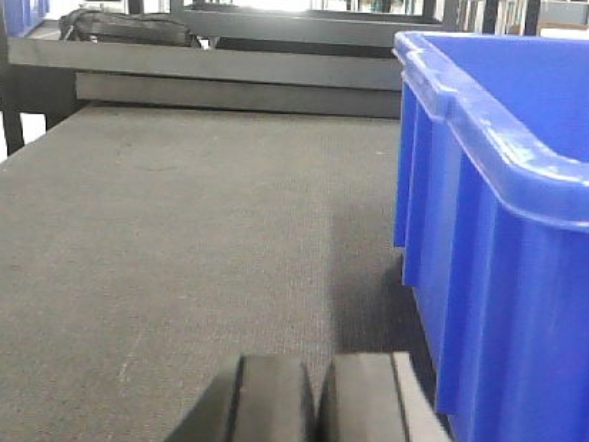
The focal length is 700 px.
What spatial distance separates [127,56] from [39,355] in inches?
23.64

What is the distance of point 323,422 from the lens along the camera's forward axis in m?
0.091

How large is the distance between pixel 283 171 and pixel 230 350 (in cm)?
35.0

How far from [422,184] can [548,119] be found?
6.28 inches

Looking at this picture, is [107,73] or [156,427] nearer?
[156,427]

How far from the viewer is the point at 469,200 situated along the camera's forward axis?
0.937 ft

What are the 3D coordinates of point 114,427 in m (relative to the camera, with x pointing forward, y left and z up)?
(0.347, 0.087, -0.100)

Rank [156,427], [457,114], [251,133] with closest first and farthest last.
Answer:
[457,114] < [156,427] < [251,133]

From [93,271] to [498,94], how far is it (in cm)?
31.7

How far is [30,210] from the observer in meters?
0.611

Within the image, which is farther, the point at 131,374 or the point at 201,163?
the point at 201,163

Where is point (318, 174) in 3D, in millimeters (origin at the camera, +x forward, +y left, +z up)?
(732, -25, 48)

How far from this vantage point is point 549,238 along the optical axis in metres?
0.214

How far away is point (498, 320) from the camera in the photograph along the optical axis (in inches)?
9.90

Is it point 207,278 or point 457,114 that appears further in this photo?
point 207,278

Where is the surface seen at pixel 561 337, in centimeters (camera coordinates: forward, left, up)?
(22.1, -8.3, -3.6)

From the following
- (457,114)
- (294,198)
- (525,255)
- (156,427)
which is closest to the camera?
(525,255)

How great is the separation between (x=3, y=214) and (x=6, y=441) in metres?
0.308

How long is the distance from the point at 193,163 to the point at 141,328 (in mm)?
345

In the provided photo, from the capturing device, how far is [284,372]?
0.098 meters

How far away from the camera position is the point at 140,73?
930 millimetres

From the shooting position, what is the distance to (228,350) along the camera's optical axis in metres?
0.413

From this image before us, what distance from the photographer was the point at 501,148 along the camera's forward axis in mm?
219
